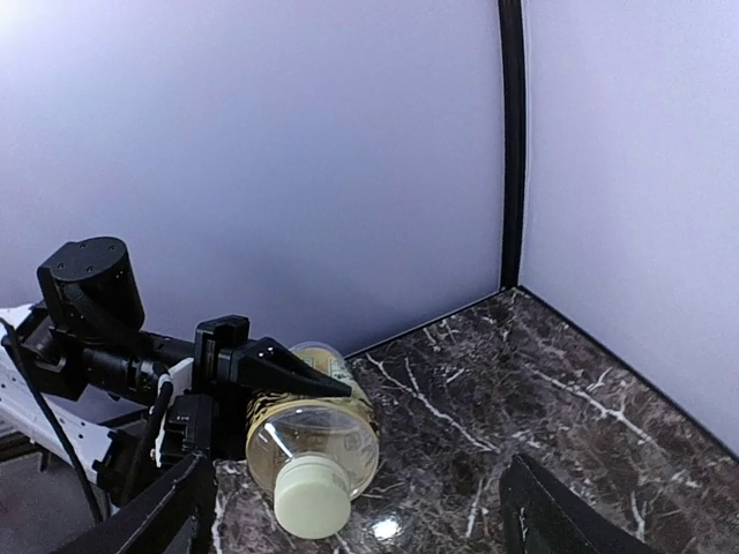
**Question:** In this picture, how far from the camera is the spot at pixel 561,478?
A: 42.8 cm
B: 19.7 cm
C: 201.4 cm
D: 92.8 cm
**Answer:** A

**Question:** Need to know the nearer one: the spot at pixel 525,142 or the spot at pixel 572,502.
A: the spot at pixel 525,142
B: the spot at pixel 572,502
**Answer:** B

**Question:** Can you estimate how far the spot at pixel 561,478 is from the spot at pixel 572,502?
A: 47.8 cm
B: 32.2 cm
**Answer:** A

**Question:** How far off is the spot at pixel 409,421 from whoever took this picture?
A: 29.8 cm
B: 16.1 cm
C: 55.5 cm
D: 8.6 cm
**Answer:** C

